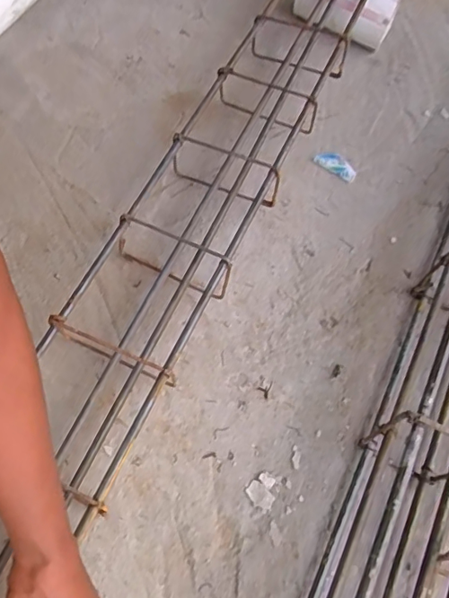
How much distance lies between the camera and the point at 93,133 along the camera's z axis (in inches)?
28.68

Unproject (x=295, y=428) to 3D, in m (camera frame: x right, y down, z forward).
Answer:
(0.078, 0.145, 0.560)

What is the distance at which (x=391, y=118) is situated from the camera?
810mm

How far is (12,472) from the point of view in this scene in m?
0.311

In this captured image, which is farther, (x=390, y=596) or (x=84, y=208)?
(x=84, y=208)

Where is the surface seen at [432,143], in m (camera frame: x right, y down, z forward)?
(0.311, -0.234, 0.790)

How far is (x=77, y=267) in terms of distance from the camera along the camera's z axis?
621 millimetres

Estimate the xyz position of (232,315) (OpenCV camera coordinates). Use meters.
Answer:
(0.008, 0.021, 0.612)

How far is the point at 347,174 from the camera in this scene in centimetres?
73.3

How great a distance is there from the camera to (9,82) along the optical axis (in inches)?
29.97

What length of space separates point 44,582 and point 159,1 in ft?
3.013

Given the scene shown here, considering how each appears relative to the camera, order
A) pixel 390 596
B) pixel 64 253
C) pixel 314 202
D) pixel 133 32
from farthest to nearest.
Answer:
pixel 133 32, pixel 314 202, pixel 64 253, pixel 390 596

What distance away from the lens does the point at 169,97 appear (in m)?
0.789

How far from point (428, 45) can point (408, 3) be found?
0.528ft

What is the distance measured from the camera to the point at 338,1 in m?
0.818

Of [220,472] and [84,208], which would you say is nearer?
[220,472]

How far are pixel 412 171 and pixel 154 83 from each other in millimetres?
416

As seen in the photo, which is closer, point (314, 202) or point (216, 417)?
point (216, 417)

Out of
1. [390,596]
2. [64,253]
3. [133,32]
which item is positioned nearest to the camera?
[390,596]

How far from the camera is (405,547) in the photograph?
0.512m

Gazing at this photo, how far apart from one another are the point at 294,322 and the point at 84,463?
0.971 feet

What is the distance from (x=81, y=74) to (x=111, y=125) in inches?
4.93

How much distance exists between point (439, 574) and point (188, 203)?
1.698 ft
